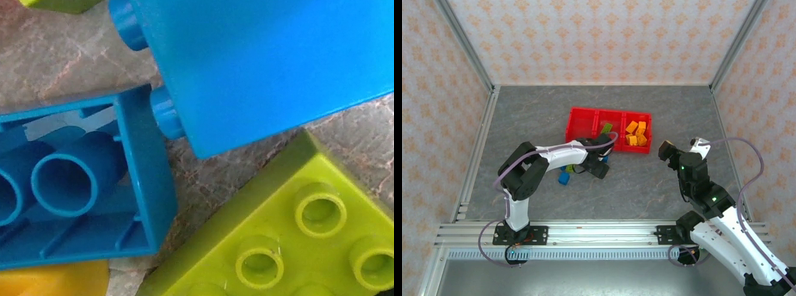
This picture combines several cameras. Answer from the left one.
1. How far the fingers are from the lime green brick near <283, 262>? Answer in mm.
Roughly 28 millimetres.
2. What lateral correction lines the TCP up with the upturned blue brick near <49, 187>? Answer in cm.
Close to 3.9 centimetres left.
